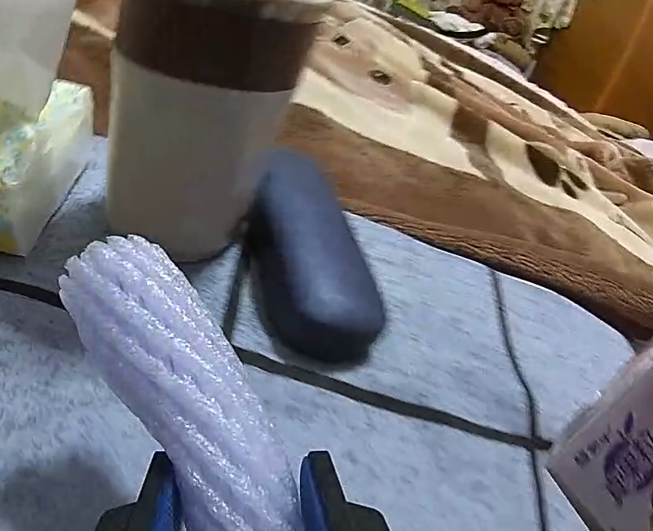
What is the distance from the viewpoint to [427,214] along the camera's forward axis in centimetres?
45.0

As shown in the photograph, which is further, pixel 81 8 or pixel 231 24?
pixel 81 8

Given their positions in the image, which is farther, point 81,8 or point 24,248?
point 81,8

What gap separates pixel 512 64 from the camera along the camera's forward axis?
2.099 meters

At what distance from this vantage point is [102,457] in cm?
14.2

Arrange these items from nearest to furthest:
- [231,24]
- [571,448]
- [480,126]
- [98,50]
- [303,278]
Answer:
[571,448] → [231,24] → [303,278] → [98,50] → [480,126]

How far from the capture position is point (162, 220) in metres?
0.207

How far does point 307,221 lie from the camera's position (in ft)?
0.816

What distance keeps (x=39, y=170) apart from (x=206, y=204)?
77 mm

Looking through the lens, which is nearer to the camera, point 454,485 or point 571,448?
point 571,448

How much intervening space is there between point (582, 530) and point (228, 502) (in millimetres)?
192

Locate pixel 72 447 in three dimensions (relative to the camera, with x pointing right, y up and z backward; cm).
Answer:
(-8.2, -5.8, -14.0)

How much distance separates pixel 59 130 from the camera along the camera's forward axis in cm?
20.3

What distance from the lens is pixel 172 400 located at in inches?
3.70

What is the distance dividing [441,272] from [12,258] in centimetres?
23.4

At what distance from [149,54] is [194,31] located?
0.061 ft

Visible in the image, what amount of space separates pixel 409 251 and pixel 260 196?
101 millimetres

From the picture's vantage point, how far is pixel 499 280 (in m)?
0.320

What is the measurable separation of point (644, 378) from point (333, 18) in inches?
40.90

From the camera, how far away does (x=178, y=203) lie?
0.665 feet

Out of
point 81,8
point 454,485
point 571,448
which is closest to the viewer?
point 571,448

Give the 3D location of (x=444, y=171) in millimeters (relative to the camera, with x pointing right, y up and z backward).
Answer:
(136, 108, -557)

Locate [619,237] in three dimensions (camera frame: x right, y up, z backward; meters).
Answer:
(0.464, 0.059, -0.693)
